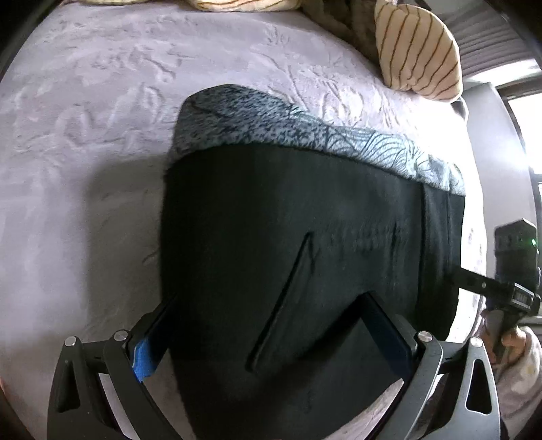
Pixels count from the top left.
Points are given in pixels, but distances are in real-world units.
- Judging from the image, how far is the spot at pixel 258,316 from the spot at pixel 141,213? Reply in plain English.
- A string stretched from the spot at pixel 258,316 to the spot at pixel 141,213 would measure 3.9in.
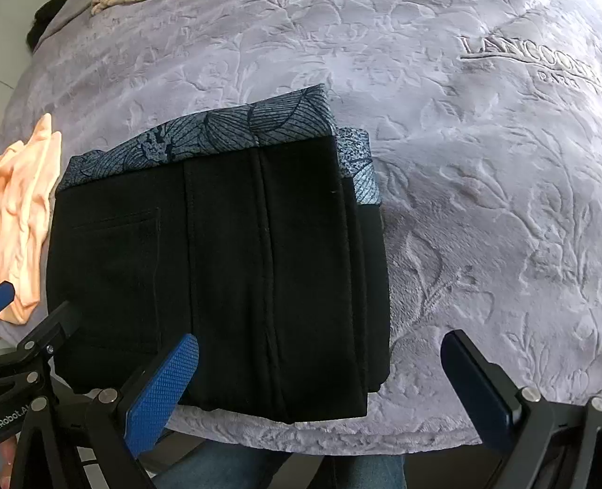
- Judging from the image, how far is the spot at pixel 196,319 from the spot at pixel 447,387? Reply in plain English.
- A string stretched from the spot at pixel 196,319 to the spot at pixel 447,387 would measure 7.4in.
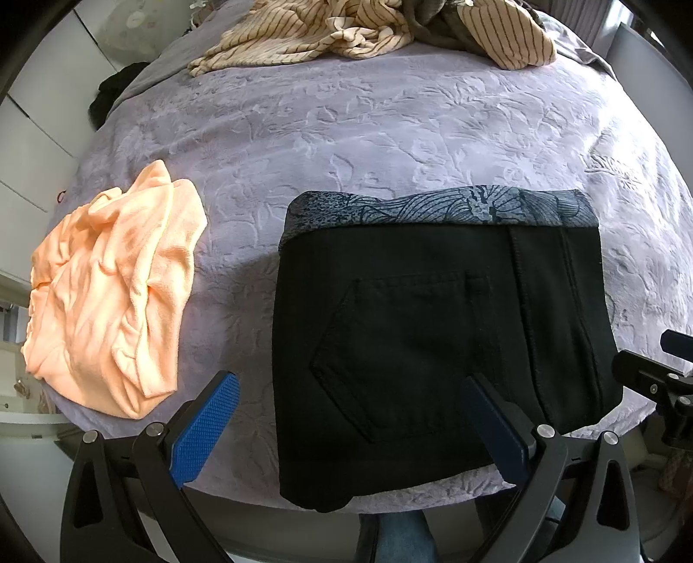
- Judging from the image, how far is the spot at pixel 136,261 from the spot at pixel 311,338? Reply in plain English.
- A string stretched from the spot at pixel 136,261 to the spot at pixel 311,338 would measure 9.7in.
